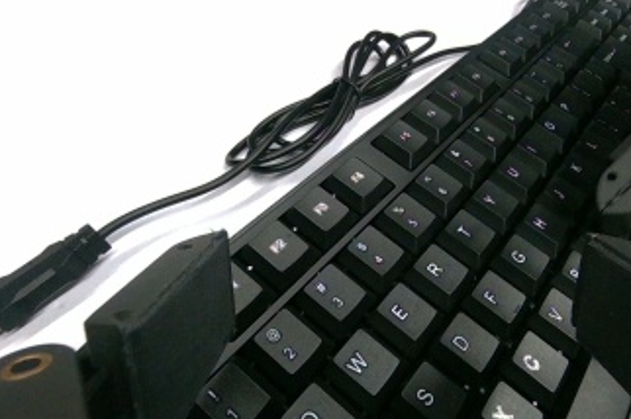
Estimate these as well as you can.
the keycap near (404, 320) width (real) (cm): 1.7
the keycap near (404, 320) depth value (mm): 121
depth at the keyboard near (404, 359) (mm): 118
